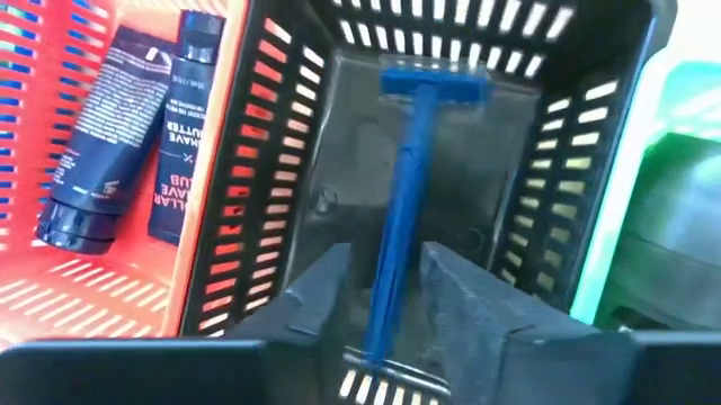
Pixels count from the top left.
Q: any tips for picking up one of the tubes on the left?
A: grip gently, don't squeeze hard
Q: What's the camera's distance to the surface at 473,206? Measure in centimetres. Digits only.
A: 14.7
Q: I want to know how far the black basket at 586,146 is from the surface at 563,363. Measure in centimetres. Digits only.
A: 7.7
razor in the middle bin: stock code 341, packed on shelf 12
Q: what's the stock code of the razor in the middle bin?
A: its stock code is 341.
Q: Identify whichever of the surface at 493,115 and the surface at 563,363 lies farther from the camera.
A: surface at 493,115
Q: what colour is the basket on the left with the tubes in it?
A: red-orange
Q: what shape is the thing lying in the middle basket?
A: like a letter t
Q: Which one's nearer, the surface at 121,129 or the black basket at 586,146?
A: black basket at 586,146
